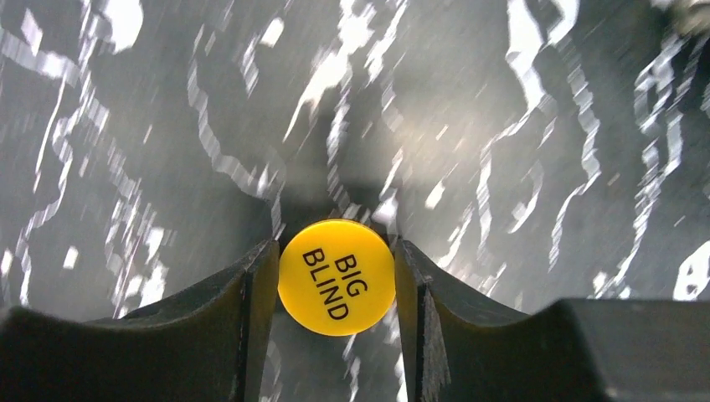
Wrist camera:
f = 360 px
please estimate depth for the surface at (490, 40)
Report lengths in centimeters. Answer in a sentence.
Relative to the camera, the surface at (490, 40) sits at a depth of 14.1 cm.
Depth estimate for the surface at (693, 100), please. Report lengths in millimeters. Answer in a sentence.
Along the camera's viewing axis, the surface at (693, 100) is 146 mm out.
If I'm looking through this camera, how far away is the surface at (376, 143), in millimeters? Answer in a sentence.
The camera sees the surface at (376, 143) at a depth of 147 mm.
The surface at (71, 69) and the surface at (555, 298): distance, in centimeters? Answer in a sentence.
The surface at (555, 298) lies at a distance from the surface at (71, 69) of about 22.1 cm.
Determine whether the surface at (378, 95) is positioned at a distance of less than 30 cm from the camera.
Yes.
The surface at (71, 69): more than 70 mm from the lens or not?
Yes.
